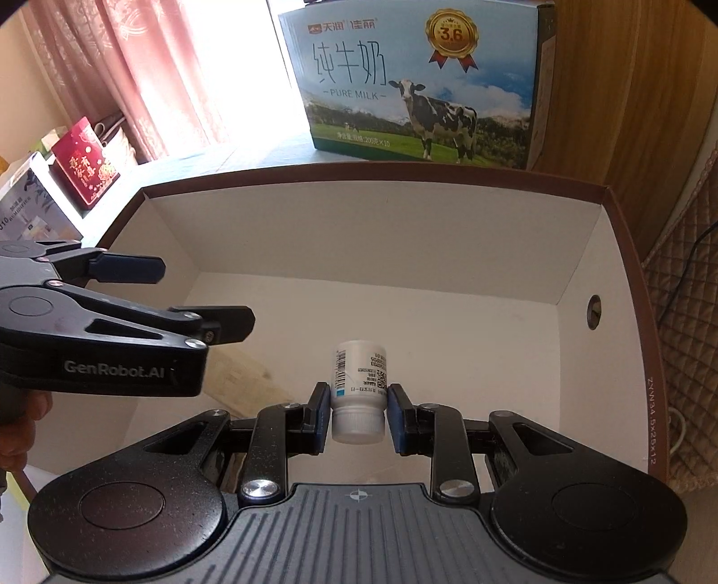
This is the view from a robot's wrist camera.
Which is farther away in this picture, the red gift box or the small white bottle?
the red gift box
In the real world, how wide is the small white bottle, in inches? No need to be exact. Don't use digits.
one inch
